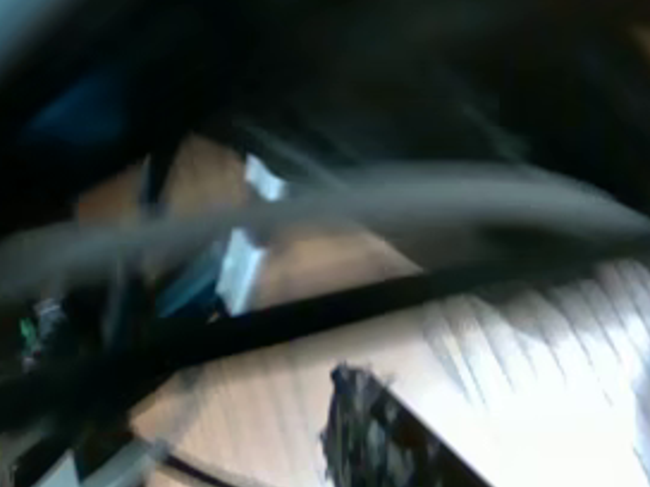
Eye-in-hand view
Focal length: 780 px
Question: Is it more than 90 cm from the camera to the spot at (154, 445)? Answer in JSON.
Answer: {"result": false}

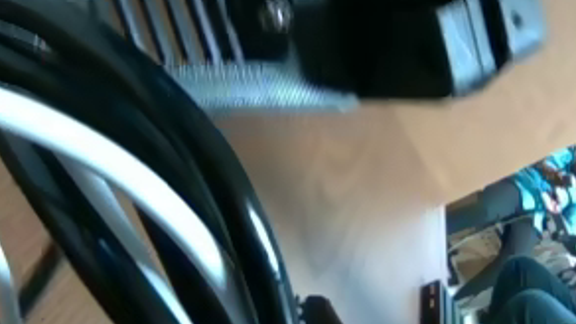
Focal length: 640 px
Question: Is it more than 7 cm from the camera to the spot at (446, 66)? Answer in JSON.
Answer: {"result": true}

